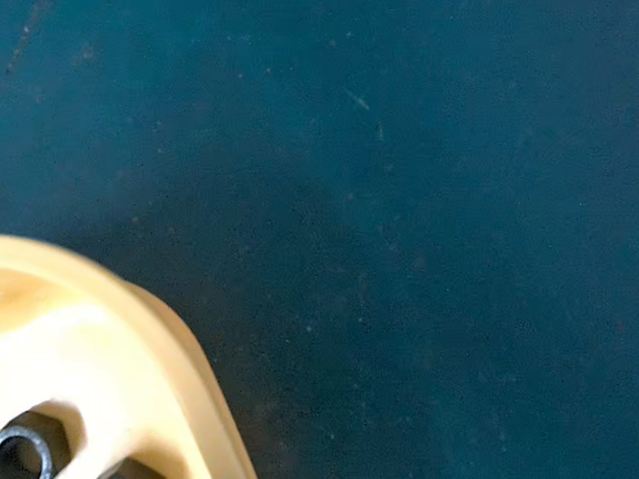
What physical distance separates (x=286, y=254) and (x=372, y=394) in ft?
0.156

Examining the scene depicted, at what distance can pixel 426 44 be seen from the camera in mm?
169

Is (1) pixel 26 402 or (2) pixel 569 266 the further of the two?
(2) pixel 569 266

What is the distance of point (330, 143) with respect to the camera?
0.538 feet

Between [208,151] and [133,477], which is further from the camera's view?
[208,151]

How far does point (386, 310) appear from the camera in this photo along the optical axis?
0.163 meters

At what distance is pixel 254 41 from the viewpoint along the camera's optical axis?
6.41 inches

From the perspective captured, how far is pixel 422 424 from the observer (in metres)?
0.163

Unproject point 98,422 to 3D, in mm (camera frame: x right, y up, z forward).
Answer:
(-69, -54, 146)

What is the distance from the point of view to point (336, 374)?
0.160 metres

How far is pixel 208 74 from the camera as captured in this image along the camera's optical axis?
0.161 meters

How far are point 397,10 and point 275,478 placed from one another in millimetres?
140

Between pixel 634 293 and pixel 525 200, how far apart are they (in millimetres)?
40

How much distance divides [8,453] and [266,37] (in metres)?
0.145

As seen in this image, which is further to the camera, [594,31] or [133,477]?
[594,31]

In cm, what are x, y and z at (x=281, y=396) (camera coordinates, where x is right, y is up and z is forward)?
(-1.3, -4.6, 15.8)

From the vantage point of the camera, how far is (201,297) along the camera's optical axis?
0.513 ft

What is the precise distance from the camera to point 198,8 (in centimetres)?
16.1

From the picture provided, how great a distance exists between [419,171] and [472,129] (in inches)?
0.77

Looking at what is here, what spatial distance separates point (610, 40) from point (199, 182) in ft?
0.422

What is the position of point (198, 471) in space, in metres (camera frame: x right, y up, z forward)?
(-0.038, -0.067, 0.149)
